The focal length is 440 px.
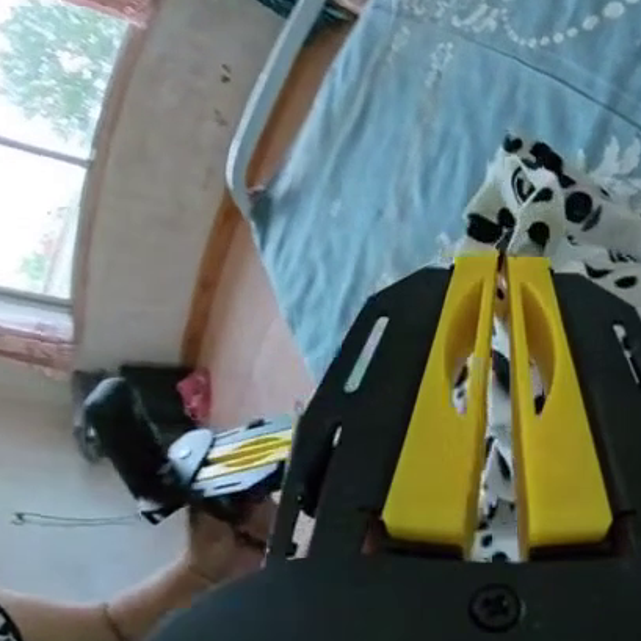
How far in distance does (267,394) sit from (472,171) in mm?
2482

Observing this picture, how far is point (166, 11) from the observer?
8.314 ft

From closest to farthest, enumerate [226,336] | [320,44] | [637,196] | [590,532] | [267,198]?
[590,532] → [637,196] → [267,198] → [320,44] → [226,336]

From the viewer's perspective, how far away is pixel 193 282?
401.8 centimetres

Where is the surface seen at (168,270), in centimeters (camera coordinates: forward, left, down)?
(386.6, 134.4, -39.7)

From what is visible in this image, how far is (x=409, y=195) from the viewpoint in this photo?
49.0 centimetres

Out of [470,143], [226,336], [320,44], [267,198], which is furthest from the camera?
[226,336]

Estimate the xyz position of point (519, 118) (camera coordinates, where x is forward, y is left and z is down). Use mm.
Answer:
(349, -175, -191)

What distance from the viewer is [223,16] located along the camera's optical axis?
2.646m

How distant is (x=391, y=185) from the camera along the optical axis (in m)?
0.527

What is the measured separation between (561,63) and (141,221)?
12.011ft

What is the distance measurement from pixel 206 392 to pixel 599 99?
3.947m

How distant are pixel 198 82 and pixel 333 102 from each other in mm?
2744

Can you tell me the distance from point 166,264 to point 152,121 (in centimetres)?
120.7

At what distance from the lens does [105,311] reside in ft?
12.827

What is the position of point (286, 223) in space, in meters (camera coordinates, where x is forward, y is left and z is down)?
(0.800, 0.067, -0.171)

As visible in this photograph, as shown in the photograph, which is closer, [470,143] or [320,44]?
[470,143]

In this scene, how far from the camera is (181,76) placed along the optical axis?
2871mm

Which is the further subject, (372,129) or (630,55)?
(372,129)

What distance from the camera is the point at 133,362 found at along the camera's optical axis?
14.214 feet

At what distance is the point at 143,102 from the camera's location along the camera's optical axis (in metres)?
2.929

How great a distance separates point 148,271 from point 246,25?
82.99 inches

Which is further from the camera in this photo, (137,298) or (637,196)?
(137,298)
